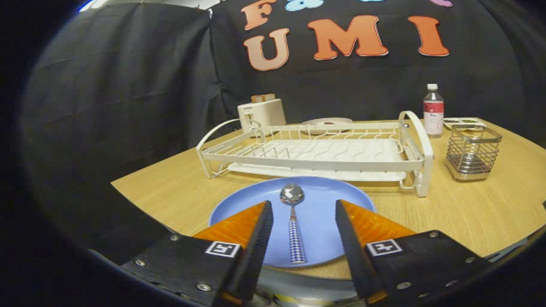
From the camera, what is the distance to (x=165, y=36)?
73.4cm

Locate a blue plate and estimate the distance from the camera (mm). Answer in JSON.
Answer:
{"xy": [329, 206], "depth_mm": 268}

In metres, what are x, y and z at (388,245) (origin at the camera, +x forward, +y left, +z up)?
(0.069, -0.050, -0.050)

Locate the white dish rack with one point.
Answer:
[317,153]

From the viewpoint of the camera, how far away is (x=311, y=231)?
0.744ft

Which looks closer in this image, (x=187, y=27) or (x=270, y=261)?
(x=270, y=261)

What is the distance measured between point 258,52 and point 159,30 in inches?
22.75

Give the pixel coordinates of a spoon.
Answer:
[294, 217]

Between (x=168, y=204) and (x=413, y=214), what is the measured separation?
1.421 ft

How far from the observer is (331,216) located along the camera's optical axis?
9.67 inches

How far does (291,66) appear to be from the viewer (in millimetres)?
836

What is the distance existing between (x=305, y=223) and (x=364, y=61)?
772 mm

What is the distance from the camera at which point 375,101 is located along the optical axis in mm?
722

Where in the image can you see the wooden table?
(478,213)

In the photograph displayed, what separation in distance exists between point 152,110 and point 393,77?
1123mm

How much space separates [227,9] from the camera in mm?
842

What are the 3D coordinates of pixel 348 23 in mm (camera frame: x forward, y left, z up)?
(623, -312, 641)

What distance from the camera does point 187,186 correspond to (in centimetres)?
43.1

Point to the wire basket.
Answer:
(473, 153)

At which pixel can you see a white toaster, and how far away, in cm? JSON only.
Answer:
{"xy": [261, 113], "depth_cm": 72.0}

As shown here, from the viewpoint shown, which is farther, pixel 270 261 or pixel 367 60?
pixel 367 60

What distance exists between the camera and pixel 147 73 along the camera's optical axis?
742 millimetres
